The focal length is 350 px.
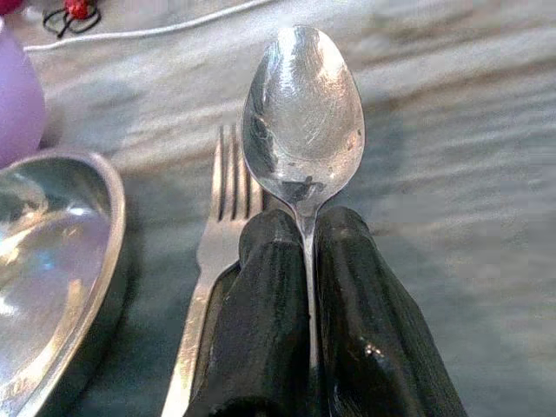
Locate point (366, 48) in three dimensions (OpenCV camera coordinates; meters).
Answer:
(0.042, -0.072, 0.161)

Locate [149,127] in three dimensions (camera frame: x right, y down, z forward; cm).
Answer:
(-6.4, -3.9, 17.9)

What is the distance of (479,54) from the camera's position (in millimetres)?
134

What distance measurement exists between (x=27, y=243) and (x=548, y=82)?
20.1cm

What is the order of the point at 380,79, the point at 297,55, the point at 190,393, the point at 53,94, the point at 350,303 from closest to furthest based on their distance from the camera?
the point at 350,303, the point at 190,393, the point at 297,55, the point at 380,79, the point at 53,94

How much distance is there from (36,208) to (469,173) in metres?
0.162

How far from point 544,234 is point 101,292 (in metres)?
0.115

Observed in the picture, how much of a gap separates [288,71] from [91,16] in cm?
30.9

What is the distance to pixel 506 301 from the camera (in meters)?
0.083

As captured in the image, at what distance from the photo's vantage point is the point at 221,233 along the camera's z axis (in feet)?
0.391

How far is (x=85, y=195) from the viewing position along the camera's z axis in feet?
0.455

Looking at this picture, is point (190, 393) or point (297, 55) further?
point (297, 55)

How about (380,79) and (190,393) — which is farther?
(380,79)

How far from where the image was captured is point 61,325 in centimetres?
11.6

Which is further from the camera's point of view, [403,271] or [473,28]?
[473,28]

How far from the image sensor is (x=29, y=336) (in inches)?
4.70

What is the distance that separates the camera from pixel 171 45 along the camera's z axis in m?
0.234

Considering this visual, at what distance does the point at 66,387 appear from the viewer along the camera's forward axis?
92 millimetres

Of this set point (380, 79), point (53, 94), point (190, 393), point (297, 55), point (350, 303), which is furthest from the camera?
point (53, 94)

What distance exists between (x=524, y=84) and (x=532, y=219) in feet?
0.179

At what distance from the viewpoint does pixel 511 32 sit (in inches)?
5.32

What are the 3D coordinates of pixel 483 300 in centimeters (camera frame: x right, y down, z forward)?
(5.0, 2.3, 8.4)

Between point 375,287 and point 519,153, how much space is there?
7.3 centimetres
